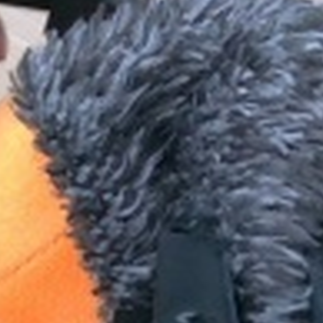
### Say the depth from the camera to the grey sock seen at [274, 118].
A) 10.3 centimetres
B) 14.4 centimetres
A

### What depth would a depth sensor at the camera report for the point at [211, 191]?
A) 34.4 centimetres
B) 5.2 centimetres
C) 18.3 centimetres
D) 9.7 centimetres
D

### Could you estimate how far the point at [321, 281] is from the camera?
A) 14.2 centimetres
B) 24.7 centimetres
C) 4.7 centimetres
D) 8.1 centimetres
D

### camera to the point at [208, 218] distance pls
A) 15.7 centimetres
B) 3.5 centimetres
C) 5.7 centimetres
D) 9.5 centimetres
D

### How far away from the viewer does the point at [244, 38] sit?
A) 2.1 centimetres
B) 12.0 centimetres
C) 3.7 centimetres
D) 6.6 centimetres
B

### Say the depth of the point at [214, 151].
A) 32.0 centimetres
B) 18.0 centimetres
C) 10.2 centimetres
C

